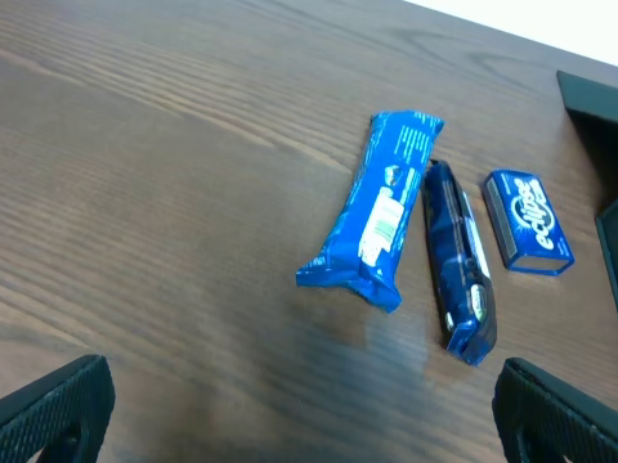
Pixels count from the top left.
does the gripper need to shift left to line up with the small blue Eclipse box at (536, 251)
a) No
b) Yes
a
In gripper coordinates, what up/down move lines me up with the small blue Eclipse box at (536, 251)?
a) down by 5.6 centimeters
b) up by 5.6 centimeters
a
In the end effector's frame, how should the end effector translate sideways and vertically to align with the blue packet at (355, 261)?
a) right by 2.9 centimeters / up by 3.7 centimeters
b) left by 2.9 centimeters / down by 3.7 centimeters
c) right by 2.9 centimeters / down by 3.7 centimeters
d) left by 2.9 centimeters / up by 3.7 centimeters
c
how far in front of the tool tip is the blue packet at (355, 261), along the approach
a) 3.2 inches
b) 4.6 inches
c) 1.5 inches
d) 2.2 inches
b
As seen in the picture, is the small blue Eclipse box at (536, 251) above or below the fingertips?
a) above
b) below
a
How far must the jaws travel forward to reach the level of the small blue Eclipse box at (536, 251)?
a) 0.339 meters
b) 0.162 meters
b
